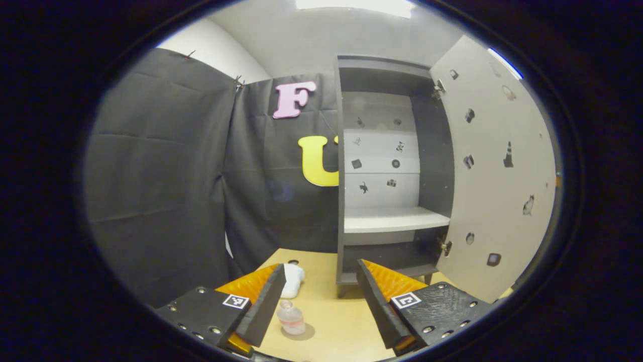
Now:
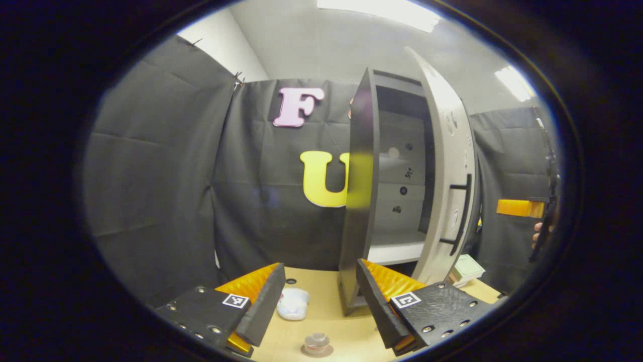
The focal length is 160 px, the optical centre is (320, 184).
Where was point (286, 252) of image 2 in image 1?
[290, 233]
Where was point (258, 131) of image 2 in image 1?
[260, 124]
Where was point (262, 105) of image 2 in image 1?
[262, 101]
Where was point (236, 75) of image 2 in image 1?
[236, 79]
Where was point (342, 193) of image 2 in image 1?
[338, 172]
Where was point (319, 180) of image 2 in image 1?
[317, 161]
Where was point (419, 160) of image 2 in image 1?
[409, 134]
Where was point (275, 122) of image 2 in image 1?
[274, 115]
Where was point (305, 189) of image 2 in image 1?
[304, 171]
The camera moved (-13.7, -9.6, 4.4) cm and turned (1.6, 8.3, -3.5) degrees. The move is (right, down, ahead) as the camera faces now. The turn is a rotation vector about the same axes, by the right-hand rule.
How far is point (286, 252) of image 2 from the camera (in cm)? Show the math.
Same point in image 1: (290, 233)
Lens distortion: too large to triangulate
Estimated depth ≈ 83.3 cm
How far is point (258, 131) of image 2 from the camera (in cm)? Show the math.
Same point in image 1: (260, 124)
Lens distortion: too large to triangulate
Estimated depth ≈ 83.7 cm
